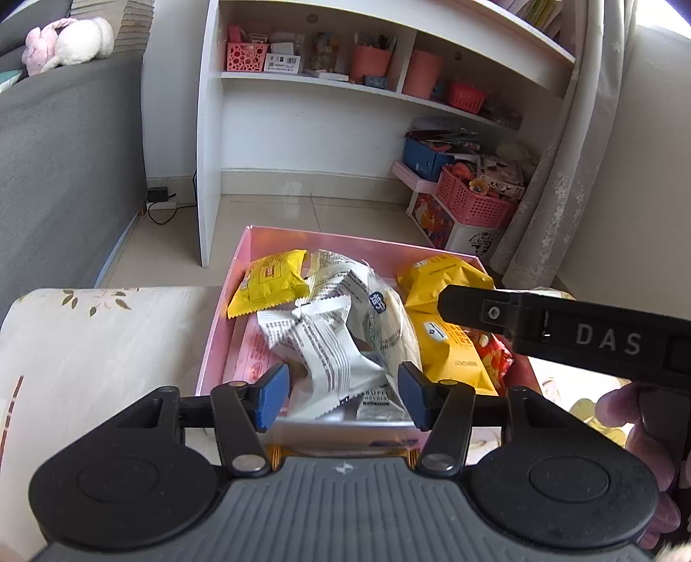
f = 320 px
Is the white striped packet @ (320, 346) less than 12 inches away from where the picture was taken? Yes
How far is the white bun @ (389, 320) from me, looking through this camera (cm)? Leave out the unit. 23.3
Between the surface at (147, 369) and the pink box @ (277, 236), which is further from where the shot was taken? pink box @ (277, 236)
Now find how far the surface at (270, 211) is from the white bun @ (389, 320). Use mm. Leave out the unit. 878
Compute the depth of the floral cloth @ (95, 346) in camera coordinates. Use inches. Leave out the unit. 8.3
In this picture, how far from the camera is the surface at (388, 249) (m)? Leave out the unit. 0.328
